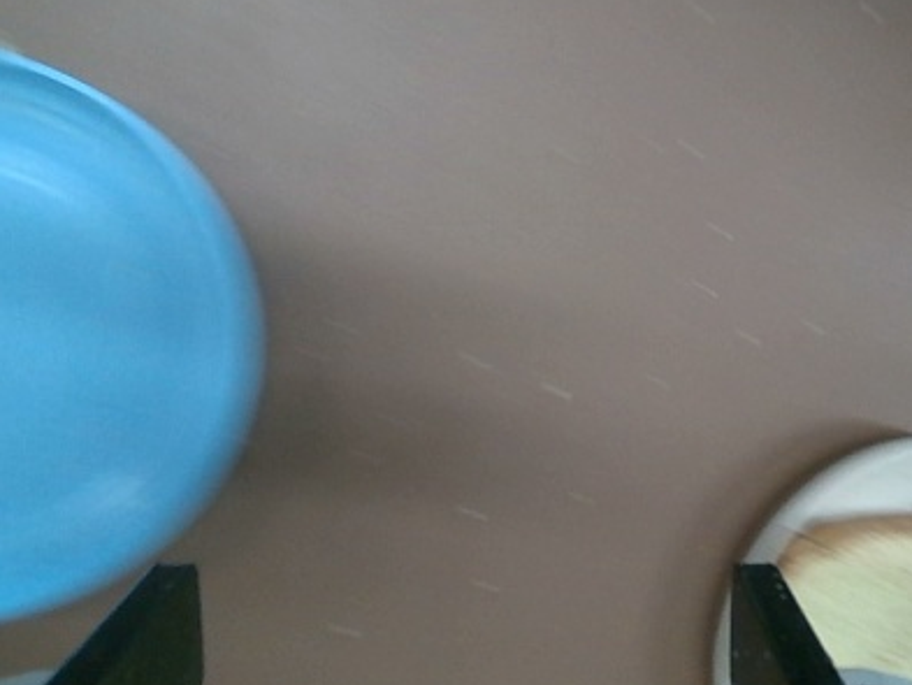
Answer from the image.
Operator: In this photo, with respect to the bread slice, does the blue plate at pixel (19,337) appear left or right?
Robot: left
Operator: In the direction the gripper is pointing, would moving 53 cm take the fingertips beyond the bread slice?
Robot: Yes
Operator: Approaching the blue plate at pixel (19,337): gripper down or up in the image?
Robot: up
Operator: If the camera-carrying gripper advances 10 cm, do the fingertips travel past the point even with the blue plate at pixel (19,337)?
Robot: No
